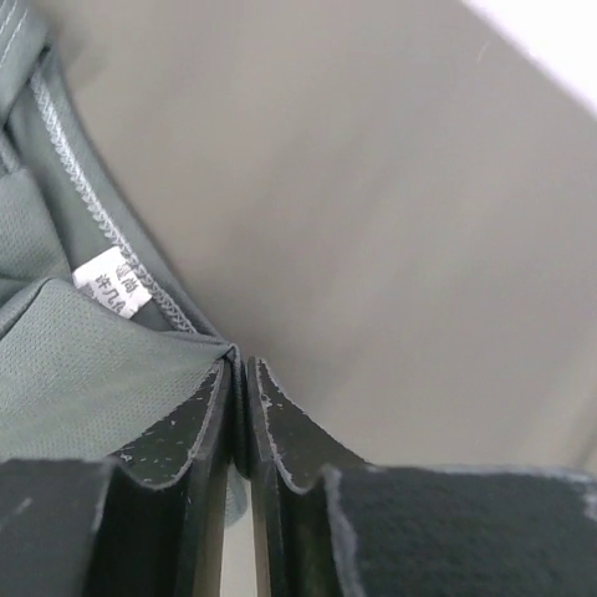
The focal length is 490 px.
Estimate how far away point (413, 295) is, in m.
0.174
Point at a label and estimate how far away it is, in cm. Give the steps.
Location: (110, 289)
Opposite edges: (92, 259), (131, 316)
Size in pixels = √((131 - 92)² + (316 - 259)²) = 69 px
Real size ≈ 2.2 cm
Depth = focal length · real size / size in pixels = 490 · 2.2 / 69 = 15.6 cm
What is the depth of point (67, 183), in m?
0.155
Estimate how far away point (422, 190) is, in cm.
17.1
